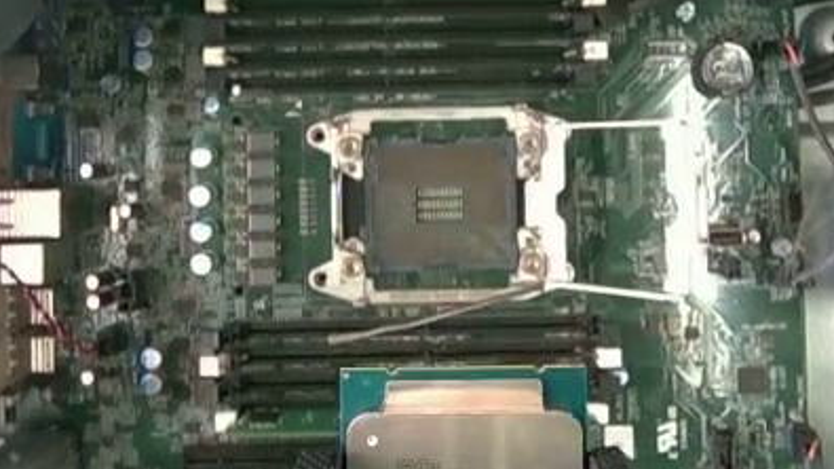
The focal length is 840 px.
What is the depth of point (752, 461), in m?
0.33
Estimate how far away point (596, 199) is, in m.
0.33
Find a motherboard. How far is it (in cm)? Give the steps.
Location: (321, 176)
Edges: (56, 272), (798, 265)
Apparent size = √((798 − 56)² + (272 − 265)²) = 742 px
Real size ≈ 28.5 cm
Distance = focal length × real size ÷ apparent size = 840 × 28.5 ÷ 742 = 32.3 cm
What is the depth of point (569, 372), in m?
0.16
